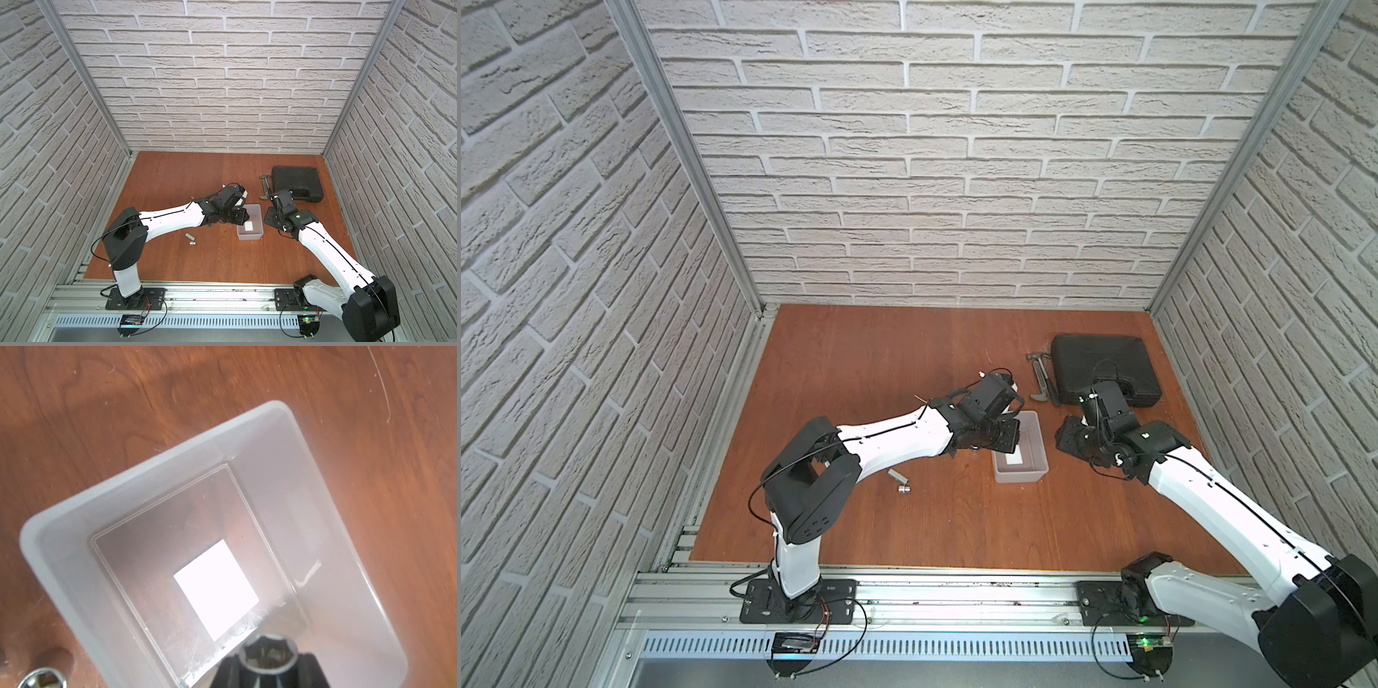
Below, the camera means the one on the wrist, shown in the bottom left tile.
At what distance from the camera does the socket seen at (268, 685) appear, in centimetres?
7.9
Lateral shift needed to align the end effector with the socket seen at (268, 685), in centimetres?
left by 0.1
